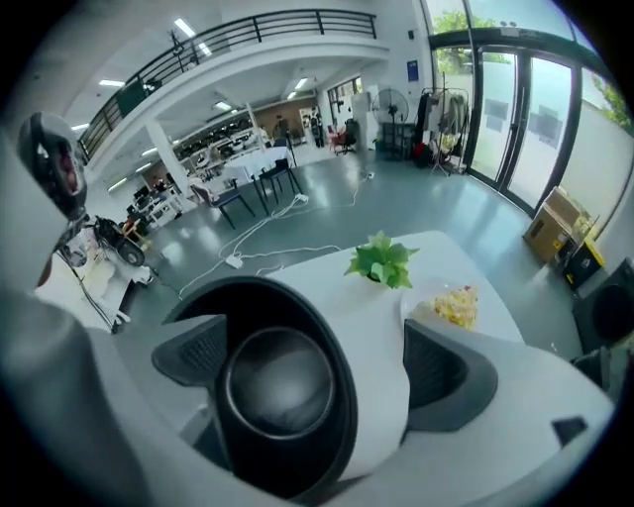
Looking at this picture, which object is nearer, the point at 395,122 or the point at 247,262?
the point at 247,262

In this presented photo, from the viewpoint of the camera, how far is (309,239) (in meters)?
1.516

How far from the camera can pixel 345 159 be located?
10.156 ft

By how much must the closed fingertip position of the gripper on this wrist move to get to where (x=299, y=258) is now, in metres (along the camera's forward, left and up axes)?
(1.270, 0.138, -0.045)

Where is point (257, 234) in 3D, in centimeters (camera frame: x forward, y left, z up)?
(173.7, 70.6, 17.3)

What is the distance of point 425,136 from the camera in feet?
7.316

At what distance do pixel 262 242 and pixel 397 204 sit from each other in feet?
5.481

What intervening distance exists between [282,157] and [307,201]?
68.7cm

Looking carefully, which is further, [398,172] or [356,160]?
[356,160]

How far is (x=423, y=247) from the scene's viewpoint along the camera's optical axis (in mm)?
317

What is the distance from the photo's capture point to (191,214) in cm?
279.8

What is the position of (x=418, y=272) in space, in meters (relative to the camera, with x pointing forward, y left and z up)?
(0.278, -0.219, -0.052)

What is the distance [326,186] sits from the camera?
2250mm

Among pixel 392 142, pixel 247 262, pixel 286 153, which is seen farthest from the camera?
pixel 392 142

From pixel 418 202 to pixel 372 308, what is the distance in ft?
6.326

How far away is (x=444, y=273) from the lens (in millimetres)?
257

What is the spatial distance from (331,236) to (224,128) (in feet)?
10.686

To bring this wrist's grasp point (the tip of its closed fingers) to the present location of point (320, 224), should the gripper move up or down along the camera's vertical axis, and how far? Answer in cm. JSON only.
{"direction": "up", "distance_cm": 32.2}

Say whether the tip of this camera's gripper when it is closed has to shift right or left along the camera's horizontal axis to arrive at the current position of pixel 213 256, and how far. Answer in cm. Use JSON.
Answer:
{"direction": "left", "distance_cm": 124.9}

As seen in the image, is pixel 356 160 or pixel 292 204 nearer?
pixel 292 204

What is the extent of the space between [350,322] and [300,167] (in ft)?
11.712

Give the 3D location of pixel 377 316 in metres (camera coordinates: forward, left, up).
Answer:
(0.244, -0.113, -0.123)

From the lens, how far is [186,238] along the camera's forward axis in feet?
6.907

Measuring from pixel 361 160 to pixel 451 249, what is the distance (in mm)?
3307

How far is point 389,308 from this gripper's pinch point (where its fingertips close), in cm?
21.1

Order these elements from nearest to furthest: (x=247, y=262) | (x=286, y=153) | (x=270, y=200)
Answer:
(x=247, y=262)
(x=286, y=153)
(x=270, y=200)

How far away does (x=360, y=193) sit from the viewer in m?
1.942
